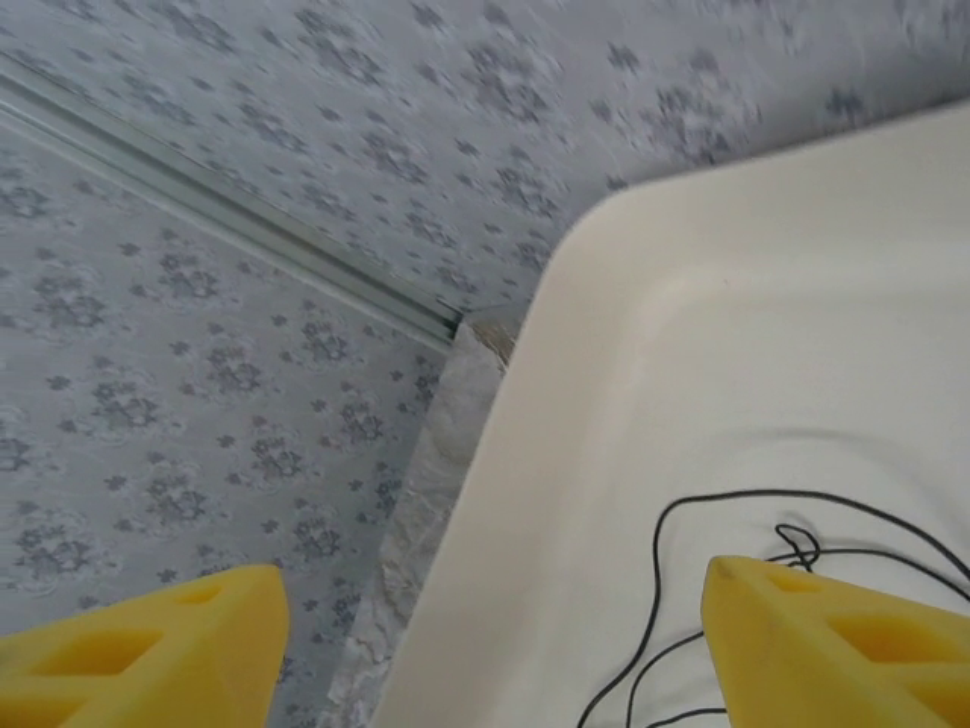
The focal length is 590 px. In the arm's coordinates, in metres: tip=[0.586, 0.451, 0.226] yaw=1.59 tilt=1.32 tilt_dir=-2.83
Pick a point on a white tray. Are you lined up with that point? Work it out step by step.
White tray: pixel (752, 325)
Going straight down, the gripper lands: below the picture
Error right in the picture ≈ 0.000 m
Error up in the picture ≈ 0.185 m
Picture right, in the arm's axes = (cos(yaw), sin(yaw)) = (cos(1.59), sin(1.59)) = (-0.019, 1.000)
Picture up, in the arm's axes = (-sin(yaw), cos(yaw)) = (-1.000, -0.019)
Move = error right · picture right + error up · picture up = 0.000 · (-0.019, 1.000) + 0.185 · (-1.000, -0.019) = (-0.185, -0.004) m
Goal = tip + move = (0.586, 0.451) + (-0.185, -0.004) = (0.401, 0.447) m
Distance to move = √((-0.185)² + (-0.004)²) = 0.185 m
Lined up (within 0.02 m)? 0.185 ≥ 0.02, so no
